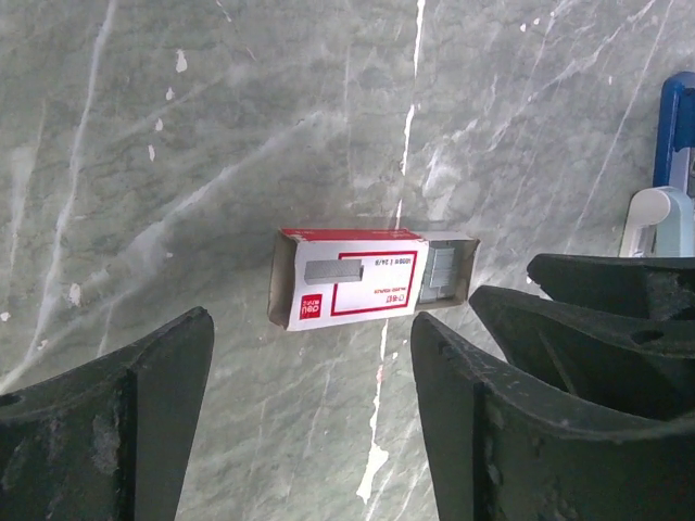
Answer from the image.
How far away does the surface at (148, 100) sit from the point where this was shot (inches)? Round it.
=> Maybe 6 in.
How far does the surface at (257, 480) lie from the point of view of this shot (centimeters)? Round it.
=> Approximately 21 cm.
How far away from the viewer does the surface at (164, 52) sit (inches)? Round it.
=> Its depth is about 6 in.
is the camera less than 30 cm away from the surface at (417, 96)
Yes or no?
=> yes
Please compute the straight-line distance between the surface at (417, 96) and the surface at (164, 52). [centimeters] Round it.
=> The distance is about 11 cm.
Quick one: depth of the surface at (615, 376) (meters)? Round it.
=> About 0.17 m.
